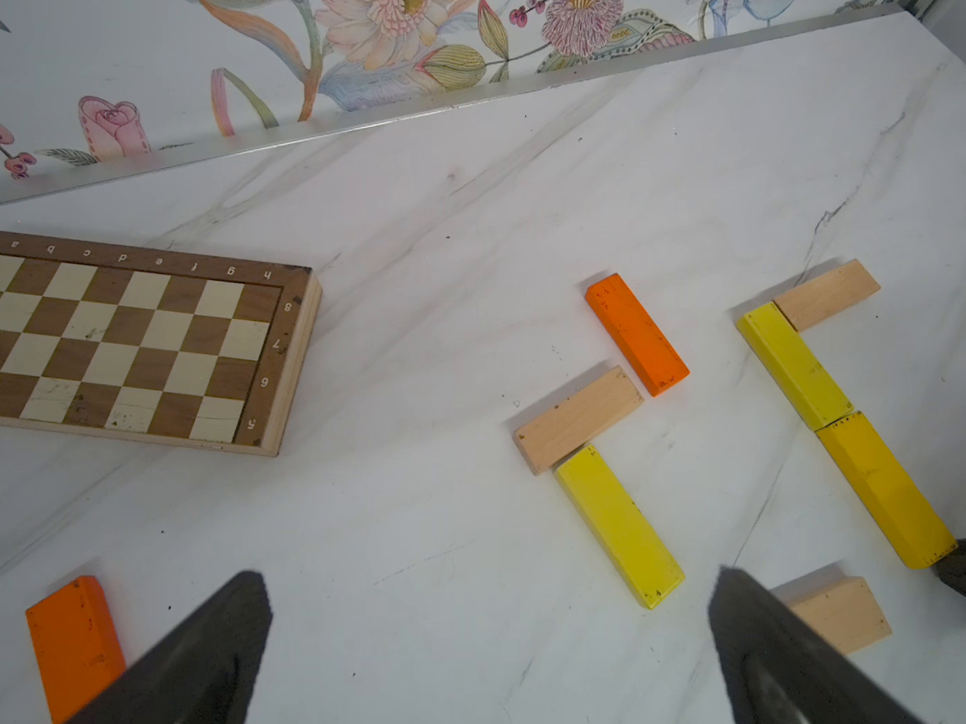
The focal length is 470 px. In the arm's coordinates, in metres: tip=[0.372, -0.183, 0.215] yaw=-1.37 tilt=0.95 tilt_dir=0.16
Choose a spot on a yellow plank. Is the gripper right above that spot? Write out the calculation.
Yellow plank: at (647, 565)
Going straight down, the gripper lands at: (475, 596)
Gap right in the picture ≈ 0.101 m
Gap up in the picture ≈ 0.014 m
Picture right, in the arm's axes = (cos(yaw), sin(yaw)) = (cos(-1.37), sin(-1.37)) = (0.199, -0.980)
Picture up, in the arm's axes = (-sin(yaw), cos(yaw)) = (0.980, 0.199)
Move = gap right · picture right + gap up · picture up = 0.101 · (0.199, -0.980) + 0.014 · (0.980, 0.199) = (0.034, -0.096) m
Target = tip + move = (0.372, -0.183) + (0.034, -0.096) = (0.406, -0.279) m
Distance to move = √(0.034² + (-0.096)²) = 0.102 m
Lined up (within 0.02 m)? 0.102 ≥ 0.02, so no
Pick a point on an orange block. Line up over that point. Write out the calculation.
Orange block: at (78, 649)
Going straight down, the gripper lands at: (475, 596)
Gap right in the picture ≈ -0.207 m
Gap up in the picture ≈ -0.021 m
Picture right, in the arm's axes = (cos(yaw), sin(yaw)) = (cos(-1.37), sin(-1.37)) = (0.199, -0.980)
Picture up, in the arm's axes = (-sin(yaw), cos(yaw)) = (0.980, 0.199)
Move = gap right · picture right + gap up · picture up = -0.207 · (0.199, -0.980) + (-0.021) · (0.980, 0.199) = (-0.062, 0.199) m
Target = tip + move = (0.372, -0.183) + (-0.062, 0.199) = (0.310, 0.016) m
Distance to move = √((-0.062)² + 0.199²) = 0.208 m
Lined up before the move (within 0.02 m)? 0.208 ≥ 0.02, so no
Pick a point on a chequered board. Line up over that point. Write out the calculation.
Chequered board: at (91, 344)
Going straight down, the gripper lands at: (475, 596)
Gap right in the picture ≈ -0.246 m
Gap up in the picture ≈ 0.135 m
Picture right, in the arm's axes = (cos(yaw), sin(yaw)) = (cos(-1.37), sin(-1.37)) = (0.199, -0.980)
Picture up, in the arm's axes = (-sin(yaw), cos(yaw)) = (0.980, 0.199)
Move = gap right · picture right + gap up · picture up = -0.246 · (0.199, -0.980) + 0.135 · (0.980, 0.199) = (0.083, 0.268) m
Target = tip + move = (0.372, -0.183) + (0.083, 0.268) = (0.455, 0.085) m
Distance to move = √(0.083² + 0.268²) = 0.281 m
Lined up before the move (within 0.02 m)? 0.281 ≥ 0.02, so no
